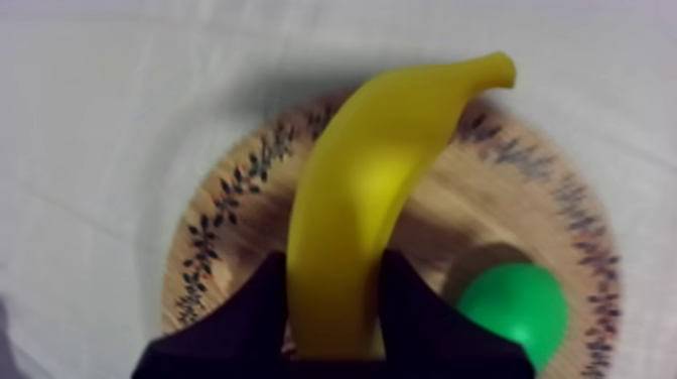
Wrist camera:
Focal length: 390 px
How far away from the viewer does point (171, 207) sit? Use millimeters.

247 mm.

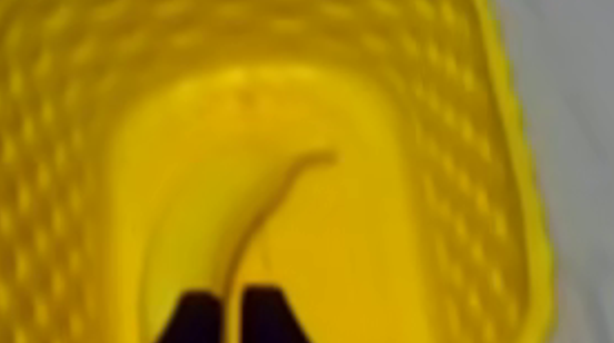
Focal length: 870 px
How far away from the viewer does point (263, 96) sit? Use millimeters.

387 mm.

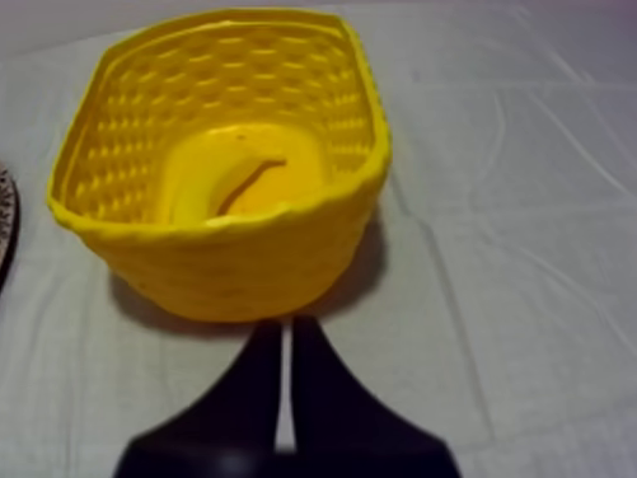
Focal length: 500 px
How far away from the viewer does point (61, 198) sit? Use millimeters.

234 mm.

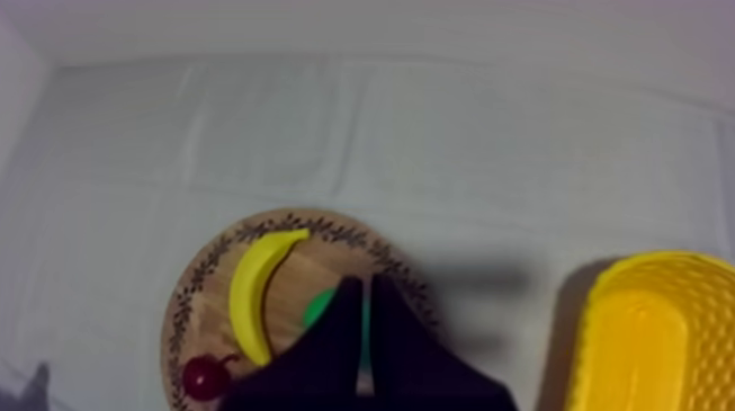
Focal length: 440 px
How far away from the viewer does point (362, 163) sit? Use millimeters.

480 mm.

